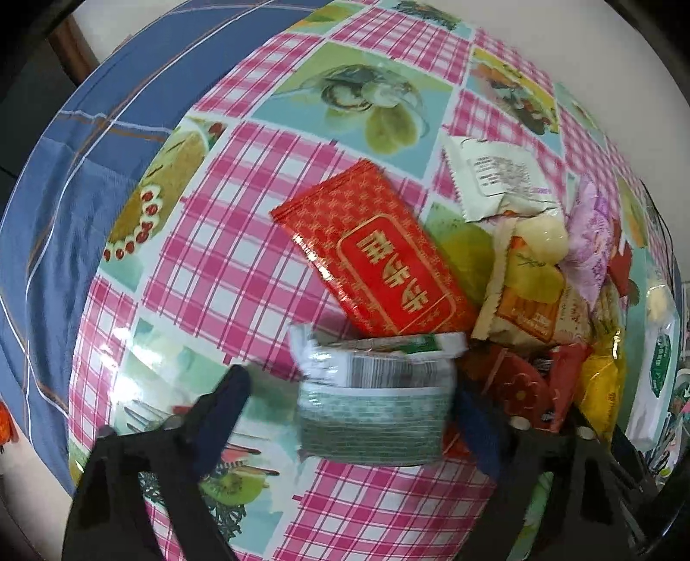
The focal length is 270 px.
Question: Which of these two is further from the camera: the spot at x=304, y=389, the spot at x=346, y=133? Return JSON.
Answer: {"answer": "spot at x=346, y=133"}

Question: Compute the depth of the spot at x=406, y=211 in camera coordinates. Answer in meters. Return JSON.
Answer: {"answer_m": 0.124}

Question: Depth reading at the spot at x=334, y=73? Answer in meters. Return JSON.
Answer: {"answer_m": 0.141}

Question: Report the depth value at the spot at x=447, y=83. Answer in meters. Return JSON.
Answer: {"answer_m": 0.151}

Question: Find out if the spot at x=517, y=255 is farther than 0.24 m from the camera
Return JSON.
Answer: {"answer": false}

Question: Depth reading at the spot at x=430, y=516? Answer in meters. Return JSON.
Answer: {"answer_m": 0.113}

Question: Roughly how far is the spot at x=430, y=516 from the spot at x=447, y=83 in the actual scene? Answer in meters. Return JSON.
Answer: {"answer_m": 0.312}

